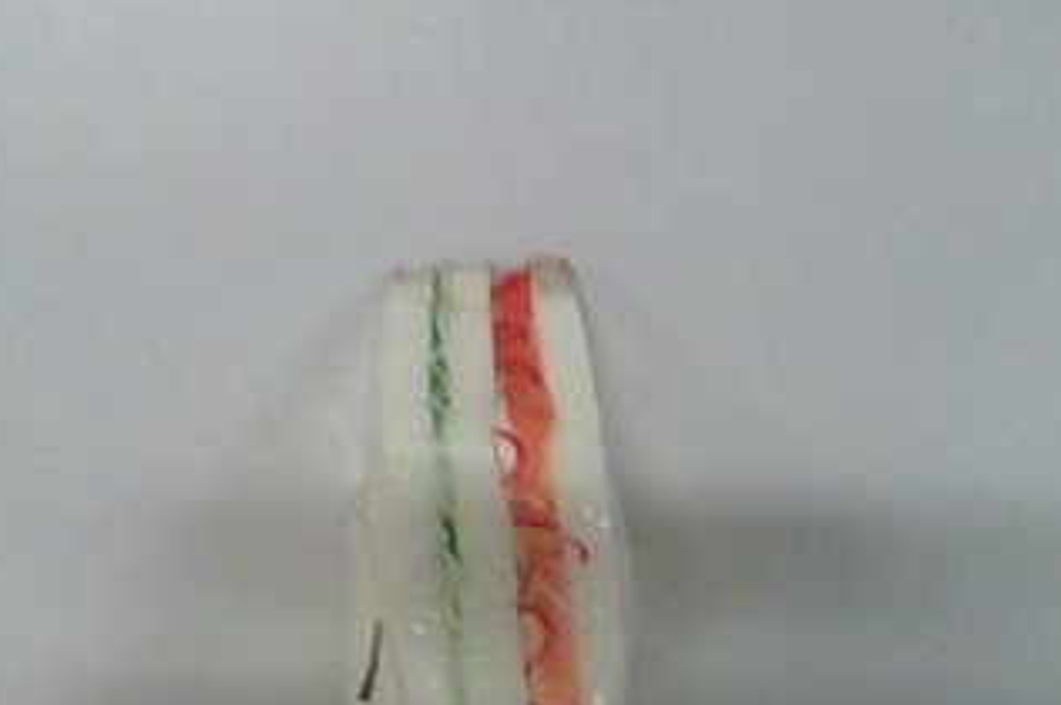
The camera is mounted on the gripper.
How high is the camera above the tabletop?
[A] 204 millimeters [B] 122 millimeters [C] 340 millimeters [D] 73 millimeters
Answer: C
